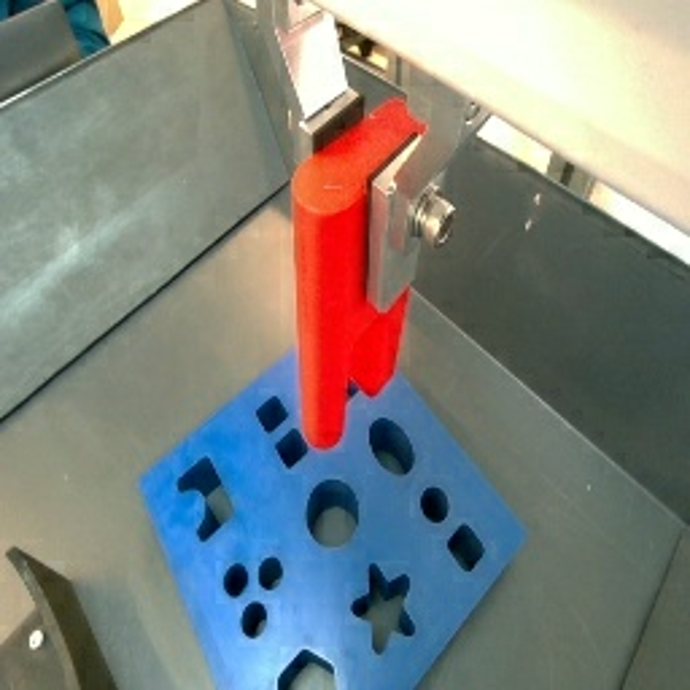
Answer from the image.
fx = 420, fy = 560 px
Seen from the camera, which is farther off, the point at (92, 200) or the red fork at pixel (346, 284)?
point at (92, 200)
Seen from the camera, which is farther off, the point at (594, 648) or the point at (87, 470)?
point at (87, 470)
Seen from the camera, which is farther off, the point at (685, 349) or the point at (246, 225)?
point at (246, 225)
